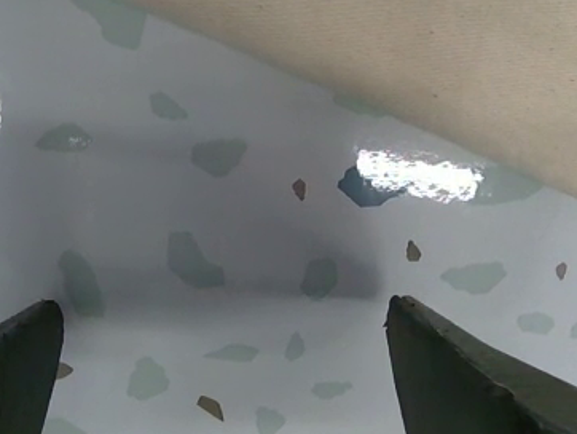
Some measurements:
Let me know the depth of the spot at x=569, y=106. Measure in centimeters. ~14.3 centimeters
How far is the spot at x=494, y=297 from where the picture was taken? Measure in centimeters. ~16.7 centimeters
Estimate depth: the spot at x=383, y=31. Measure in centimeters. ~13.0 centimeters
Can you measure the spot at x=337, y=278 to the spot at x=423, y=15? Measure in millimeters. ~65 millimeters
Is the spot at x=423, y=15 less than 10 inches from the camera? Yep
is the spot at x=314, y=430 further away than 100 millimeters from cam Yep
